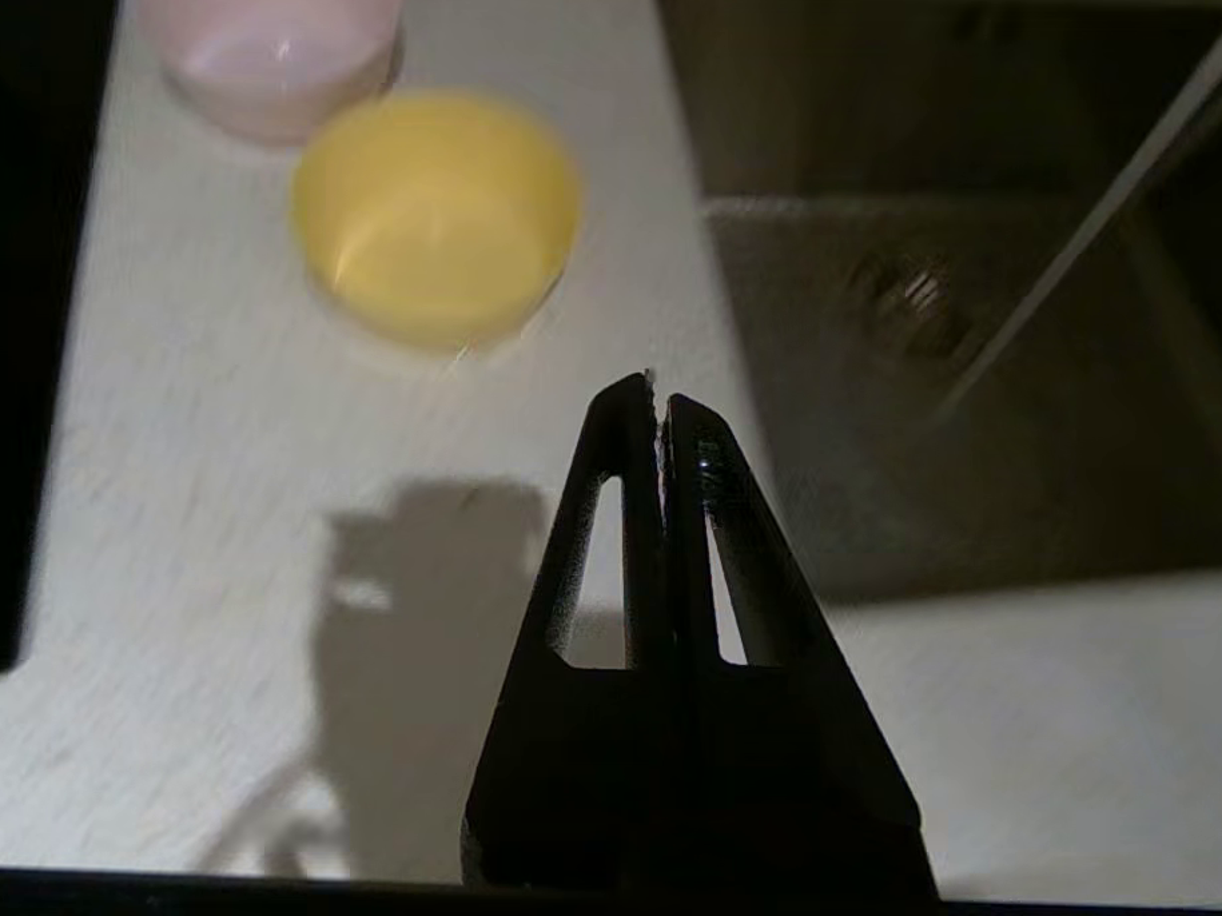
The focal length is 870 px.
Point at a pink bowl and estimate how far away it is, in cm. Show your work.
Location: (271, 35)
Edge pixels: (156, 50), (393, 50)
Apparent size = 393 - 156 = 237 px
Real size ≈ 11.3 cm
Distance = focal length · real size / apparent size = 870 · 11.3 / 237 = 41.5 cm
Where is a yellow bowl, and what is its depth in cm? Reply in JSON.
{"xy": [436, 214], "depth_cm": 40.1}
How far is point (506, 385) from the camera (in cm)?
37.0
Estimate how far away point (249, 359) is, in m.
0.37
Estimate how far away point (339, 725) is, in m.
0.31
